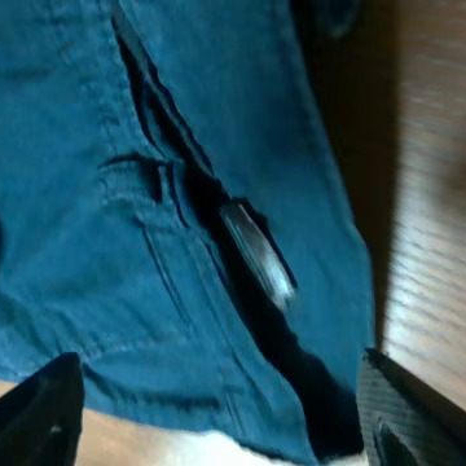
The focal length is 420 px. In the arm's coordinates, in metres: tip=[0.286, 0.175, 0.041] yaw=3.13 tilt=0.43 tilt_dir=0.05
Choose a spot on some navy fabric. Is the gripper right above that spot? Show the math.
Navy fabric: pixel (33, 124)
Going straight down, the gripper lands at: (281, 278)
Error right in the picture: about -0.089 m
Error up in the picture: about 0.043 m
Picture right, in the arm's axes = (cos(yaw), sin(yaw)) = (cos(3.13), sin(3.13)) = (-1.000, 0.012)
Picture up, in the arm's axes = (-sin(yaw), cos(yaw)) = (-0.012, -1.000)
Move = error right * picture right + error up * picture up = -0.089 * (-1.000, 0.012) + 0.043 * (-0.012, -1.000) = (0.088, -0.044) m
New position = tip + move = (0.286, 0.175) + (0.088, -0.044) = (0.374, 0.131) m
Distance to move = sqrt(0.088^2 + (-0.044)^2) = 0.098 m
Lined up (within 0.02 m)? 0.098 >= 0.02, so no
